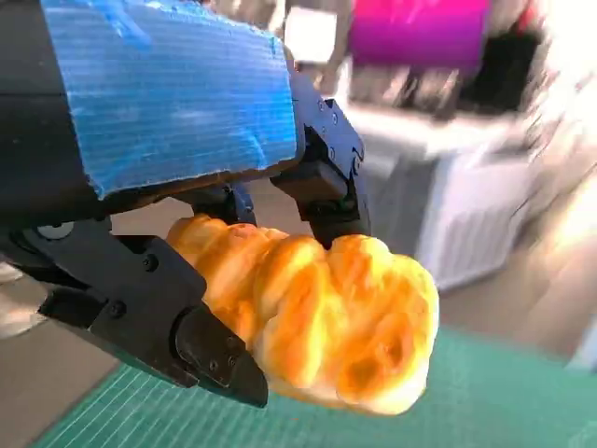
Range to the point at (436, 179)? Give it in m.
About 1.28 m from the camera.

Distance from camera to the point at (489, 305): does it exceed 3 m?
No.

how far between the point at (425, 23) and the point at (489, 305)
Give it in m.
I get 1.14 m.

Looking at this photo, what's the depth of the point at (425, 23)? Give it in m.
About 1.37 m from the camera.

If you measured from the camera, would the point at (418, 148) or the point at (581, 312) be closer?
The closer one is the point at (418, 148).

How far would I have to move to get from the point at (436, 179) to the point at (381, 116) in a straight line? Give it in m.
Straight line: 0.30 m.

Please give distance of the point at (451, 156) from the point at (418, 148). Give it in m.
Roughly 0.20 m in a straight line.

How far away does the point at (451, 156) sit from the point where this was shot? Give it in m.
About 1.22 m from the camera.

